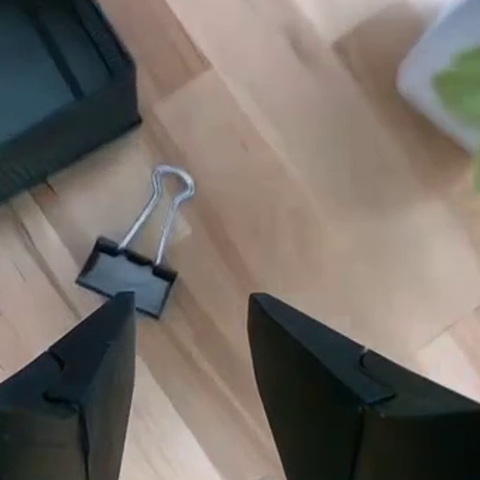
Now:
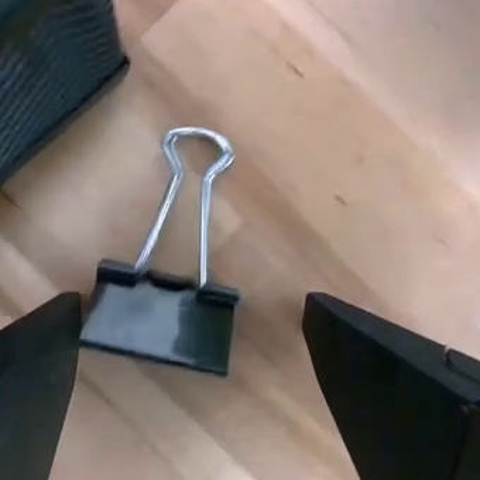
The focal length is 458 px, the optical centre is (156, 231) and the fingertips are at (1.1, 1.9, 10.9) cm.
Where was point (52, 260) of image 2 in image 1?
[69, 231]
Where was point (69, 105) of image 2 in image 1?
[101, 140]
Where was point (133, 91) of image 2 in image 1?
[141, 138]
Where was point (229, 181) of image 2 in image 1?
[188, 205]
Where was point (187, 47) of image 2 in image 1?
[180, 117]
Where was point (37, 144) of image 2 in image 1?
[76, 159]
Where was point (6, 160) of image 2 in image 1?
[55, 164]
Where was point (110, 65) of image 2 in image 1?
[129, 121]
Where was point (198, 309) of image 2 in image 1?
[151, 278]
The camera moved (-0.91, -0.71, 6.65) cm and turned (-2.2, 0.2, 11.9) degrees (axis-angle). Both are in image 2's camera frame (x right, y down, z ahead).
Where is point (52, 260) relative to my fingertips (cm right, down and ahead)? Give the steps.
Match in image 1: (69, 231)
Lens distortion: small
With the camera's turn undone = (69, 231) rotated by (2.2, -0.2, -11.9) degrees = (67, 232)
Parallax in y = 232 - 260 = -28 px
Pixels from centre = 232 - 231 = 1 px
Depth = (focal length * move down - pixels from centre * move ahead) / parallax = (458 * (-0.71) - 1 * 6.65) / (-28) = (-325.18 - 6.65) / (-28) = -331.83 / (-28) = 11.9 cm
Right of the camera = (x - centre x) * depth / focal length = (52 - 156) * 11.9 / 458 = -2.7 cm
Down from the camera = (y - centre y) * depth / focal length = (260 - 231) * 11.9 / 458 = 0.8 cm
Offset = (right, down, depth) - fingertips = (-2.7, 0.8, 11.9) - (1.1, 1.9, 10.9) = (-3.8, -1.1, 1.0) cm
Between the fingers? maybe
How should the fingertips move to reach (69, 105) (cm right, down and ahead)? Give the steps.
Match in image 1: (101, 140)
Lens distortion: small
With the camera's turn undone = (101, 140) rotated by (2.2, -0.2, -11.9) degrees = (79, 135)
Parallax in y = 135 - 105 = 30 px
Pixels from centre = 135 - 231 = -96 px
Depth = (focal length * move down - pixels from centre * move ahead) / parallax = (458 * (-0.71) - (-96) * 6.65) / 30 = (-325.18 - (-638.4)) / 30 = 313.22 / 30 = 10.4 cm
Right of the camera = (x - centre x) * depth / focal length = (69 - 156) * 10.4 / 458 = -2.0 cm
Down from the camera = (y - centre y) * depth / focal length = (105 - 231) * 10.4 / 458 = -2.9 cm
Offset = (right, down, depth) - fingertips = (-2.0, -2.9, 10.4) - (1.1, 1.9, 10.9) = (-3.1, -4.8, -0.5) cm
Between the fingers? no
